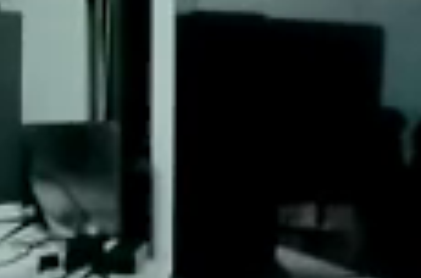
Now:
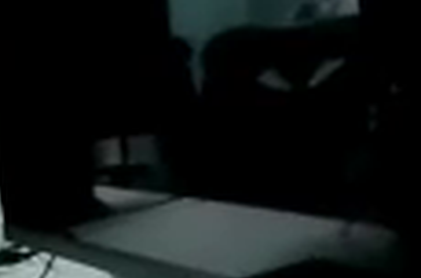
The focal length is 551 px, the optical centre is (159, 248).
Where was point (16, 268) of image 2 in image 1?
out of view
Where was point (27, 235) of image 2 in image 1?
out of view
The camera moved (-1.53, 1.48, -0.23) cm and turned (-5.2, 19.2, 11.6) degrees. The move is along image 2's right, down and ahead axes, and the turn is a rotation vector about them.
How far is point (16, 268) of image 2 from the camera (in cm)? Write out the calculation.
In image 1: out of view, so can't triangulate
Estimated depth: about 68.9 cm
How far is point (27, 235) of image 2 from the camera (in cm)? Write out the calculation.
In image 1: out of view, so can't triangulate
Estimated depth: about 44.1 cm
